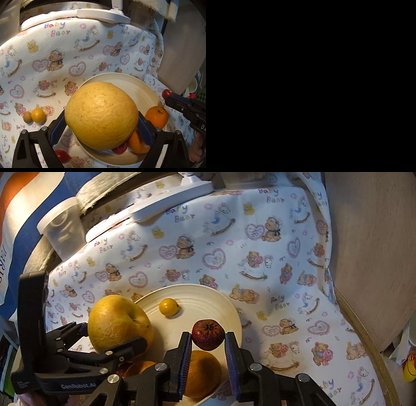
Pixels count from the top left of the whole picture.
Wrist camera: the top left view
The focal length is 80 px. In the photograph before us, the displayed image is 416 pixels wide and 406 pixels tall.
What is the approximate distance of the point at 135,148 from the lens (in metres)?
0.08

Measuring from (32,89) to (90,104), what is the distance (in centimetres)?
12.7

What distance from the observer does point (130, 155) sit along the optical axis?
9.2cm

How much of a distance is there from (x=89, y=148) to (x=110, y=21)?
0.638ft

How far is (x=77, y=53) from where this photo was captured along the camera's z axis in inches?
5.03

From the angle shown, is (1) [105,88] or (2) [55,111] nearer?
(1) [105,88]

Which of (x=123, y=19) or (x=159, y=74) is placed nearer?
(x=123, y=19)

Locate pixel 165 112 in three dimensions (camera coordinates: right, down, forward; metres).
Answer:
(0.118, 0.052, 0.116)

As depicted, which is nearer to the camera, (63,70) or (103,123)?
(103,123)

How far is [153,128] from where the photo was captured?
0.07 m

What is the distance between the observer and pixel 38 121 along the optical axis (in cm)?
10.3

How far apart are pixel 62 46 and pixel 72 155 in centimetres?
17.0

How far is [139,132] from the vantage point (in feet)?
0.27

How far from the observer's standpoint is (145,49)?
226mm

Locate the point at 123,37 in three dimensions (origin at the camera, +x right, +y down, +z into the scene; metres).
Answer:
(0.046, -0.103, 0.159)

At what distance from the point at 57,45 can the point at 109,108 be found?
0.355ft

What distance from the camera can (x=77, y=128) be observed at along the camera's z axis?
0.205 ft
